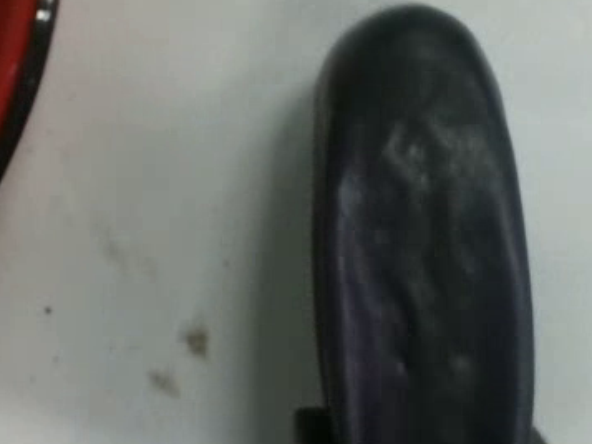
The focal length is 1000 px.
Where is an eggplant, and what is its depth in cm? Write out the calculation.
Location: (423, 300)
Endpoints: (318, 319), (529, 306)
Apparent size = sqrt((529 - 318)^2 + (319 - 306)^2) = 211 px
Actual size: about 3.3 cm
Distance from the camera = focal length * actual size / apparent size = 1000 * 3.3 / 211 = 15.6 cm
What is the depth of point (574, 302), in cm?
22.9
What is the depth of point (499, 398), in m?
0.15
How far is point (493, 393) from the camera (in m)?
0.15
